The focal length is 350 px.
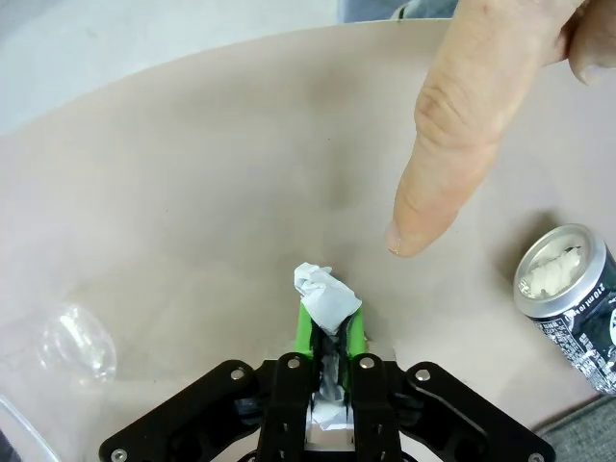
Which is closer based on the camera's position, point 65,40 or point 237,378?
point 237,378

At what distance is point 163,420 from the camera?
0.083 metres

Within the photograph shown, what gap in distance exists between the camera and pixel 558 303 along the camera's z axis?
115 millimetres

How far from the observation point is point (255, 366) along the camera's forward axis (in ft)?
0.555

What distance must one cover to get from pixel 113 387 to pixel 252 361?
0.099 meters

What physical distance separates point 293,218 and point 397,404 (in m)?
0.087

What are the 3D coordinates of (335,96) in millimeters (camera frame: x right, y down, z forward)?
(10, -58, 137)

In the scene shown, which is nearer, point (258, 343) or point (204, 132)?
point (204, 132)

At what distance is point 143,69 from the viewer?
134 millimetres

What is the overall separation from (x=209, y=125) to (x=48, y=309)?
0.150 m

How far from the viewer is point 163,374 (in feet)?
0.568

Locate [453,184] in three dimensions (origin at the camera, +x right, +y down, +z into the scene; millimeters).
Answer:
(37, -14, 86)

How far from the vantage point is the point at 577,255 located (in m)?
0.117

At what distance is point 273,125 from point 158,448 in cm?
12.4

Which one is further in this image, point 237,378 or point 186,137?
point 186,137

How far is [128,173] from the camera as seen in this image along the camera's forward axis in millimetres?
146

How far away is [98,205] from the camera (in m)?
0.150
